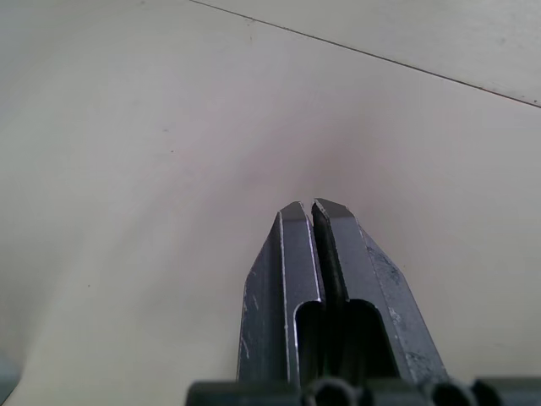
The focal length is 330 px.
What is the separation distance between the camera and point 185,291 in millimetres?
110

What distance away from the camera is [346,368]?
0.062 metres

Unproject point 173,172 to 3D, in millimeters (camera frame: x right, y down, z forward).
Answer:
(-39, -12, 134)

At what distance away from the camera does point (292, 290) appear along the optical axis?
62 mm

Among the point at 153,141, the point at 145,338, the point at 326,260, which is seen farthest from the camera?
the point at 153,141

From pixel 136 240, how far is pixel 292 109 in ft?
0.271

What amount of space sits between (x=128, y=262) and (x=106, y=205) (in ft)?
0.091

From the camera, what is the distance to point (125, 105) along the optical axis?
156 mm

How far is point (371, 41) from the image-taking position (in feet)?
0.514

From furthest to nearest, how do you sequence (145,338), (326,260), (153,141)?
(153,141) > (145,338) > (326,260)

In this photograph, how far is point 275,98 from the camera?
0.147 metres

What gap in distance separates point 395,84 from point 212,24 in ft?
0.342

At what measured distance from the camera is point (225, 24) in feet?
0.582

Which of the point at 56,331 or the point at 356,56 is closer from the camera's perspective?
the point at 56,331

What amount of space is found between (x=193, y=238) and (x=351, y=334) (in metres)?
0.073

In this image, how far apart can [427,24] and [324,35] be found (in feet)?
0.162

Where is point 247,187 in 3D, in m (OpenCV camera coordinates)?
(-0.009, -0.005, 0.126)

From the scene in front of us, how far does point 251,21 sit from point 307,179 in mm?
106

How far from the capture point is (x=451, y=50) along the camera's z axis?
0.147m

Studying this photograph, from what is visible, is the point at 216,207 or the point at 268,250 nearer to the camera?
the point at 268,250

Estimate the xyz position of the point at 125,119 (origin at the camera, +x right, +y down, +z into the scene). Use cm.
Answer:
(-6.7, -3.8, 15.2)

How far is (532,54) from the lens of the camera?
0.459 ft

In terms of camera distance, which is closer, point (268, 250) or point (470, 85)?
point (268, 250)
